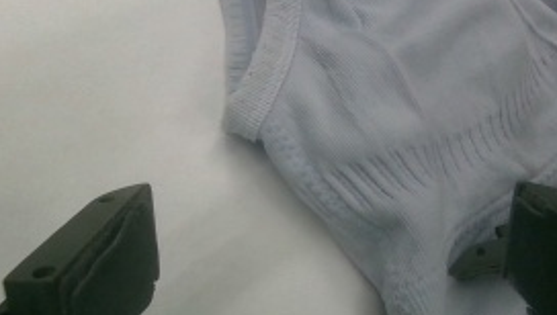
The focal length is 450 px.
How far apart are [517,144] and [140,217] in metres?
0.157

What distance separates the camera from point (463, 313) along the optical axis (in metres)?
0.154

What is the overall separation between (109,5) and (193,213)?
0.307 feet

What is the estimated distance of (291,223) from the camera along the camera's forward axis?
157 millimetres

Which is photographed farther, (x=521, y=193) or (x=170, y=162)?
(x=170, y=162)

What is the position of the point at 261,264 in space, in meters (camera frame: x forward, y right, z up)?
(0.148, -0.006, -0.036)

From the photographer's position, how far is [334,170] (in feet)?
0.472

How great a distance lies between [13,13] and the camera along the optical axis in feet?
0.554

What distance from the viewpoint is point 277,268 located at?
149 millimetres

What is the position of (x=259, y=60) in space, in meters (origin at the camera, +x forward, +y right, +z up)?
(0.153, -0.006, 0.033)

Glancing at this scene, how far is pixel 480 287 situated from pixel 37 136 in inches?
6.45

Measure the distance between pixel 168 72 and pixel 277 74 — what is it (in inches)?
1.88

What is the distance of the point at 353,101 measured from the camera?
0.477ft

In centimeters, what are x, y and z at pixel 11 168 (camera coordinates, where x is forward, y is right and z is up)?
(14.3, -8.6, -0.4)

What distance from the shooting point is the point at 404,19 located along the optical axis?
0.536ft

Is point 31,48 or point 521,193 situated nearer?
point 521,193

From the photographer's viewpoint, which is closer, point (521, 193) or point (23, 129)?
point (521, 193)

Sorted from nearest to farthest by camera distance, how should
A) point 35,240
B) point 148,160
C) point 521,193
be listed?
point 521,193 < point 35,240 < point 148,160

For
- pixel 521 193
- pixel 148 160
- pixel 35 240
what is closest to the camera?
pixel 521 193

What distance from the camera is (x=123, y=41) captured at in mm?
175

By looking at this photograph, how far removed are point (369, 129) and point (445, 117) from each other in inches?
1.36

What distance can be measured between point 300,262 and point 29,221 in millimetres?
87

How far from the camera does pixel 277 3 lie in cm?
16.2
